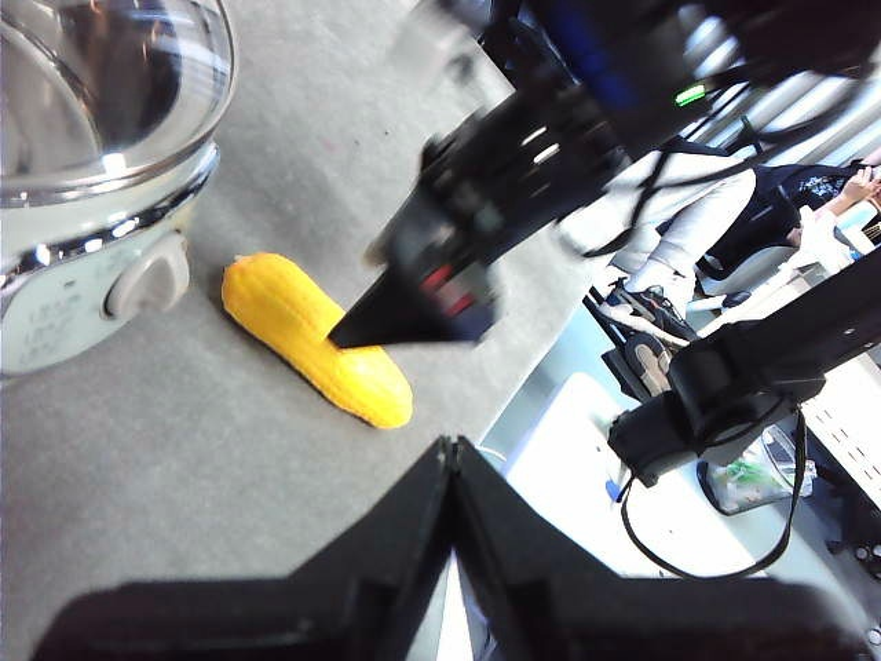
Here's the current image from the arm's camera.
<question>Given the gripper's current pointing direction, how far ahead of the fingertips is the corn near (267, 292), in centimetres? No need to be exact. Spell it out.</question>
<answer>Twenty-two centimetres.</answer>
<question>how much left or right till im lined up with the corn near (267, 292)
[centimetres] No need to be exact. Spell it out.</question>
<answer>Ten centimetres to the left.</answer>
